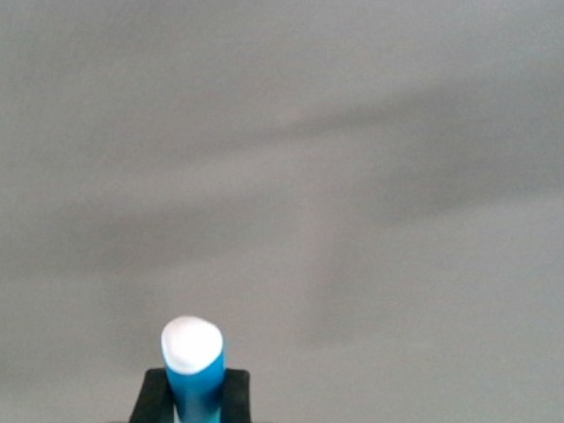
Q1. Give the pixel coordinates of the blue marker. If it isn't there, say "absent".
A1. column 192, row 382

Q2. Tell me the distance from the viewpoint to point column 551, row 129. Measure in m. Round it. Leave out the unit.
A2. 0.23

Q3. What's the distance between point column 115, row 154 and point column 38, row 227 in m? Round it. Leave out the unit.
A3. 0.06

